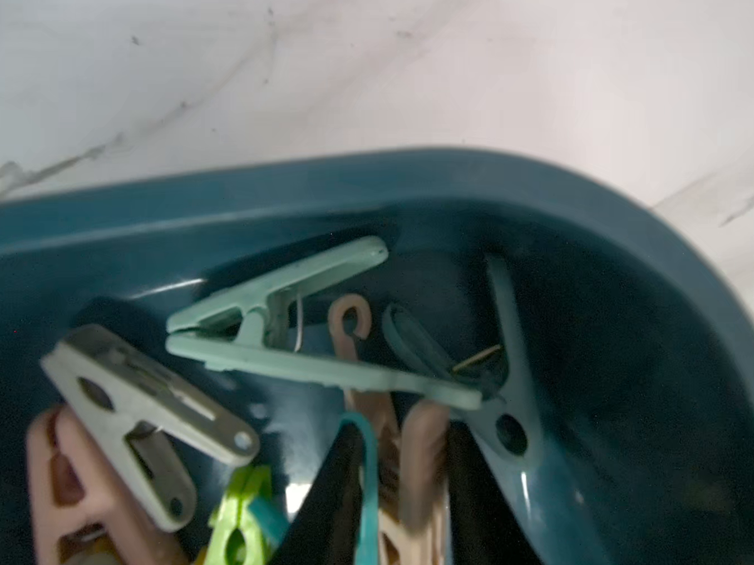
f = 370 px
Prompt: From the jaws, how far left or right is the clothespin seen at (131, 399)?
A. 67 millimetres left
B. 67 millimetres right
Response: A. 67 millimetres left

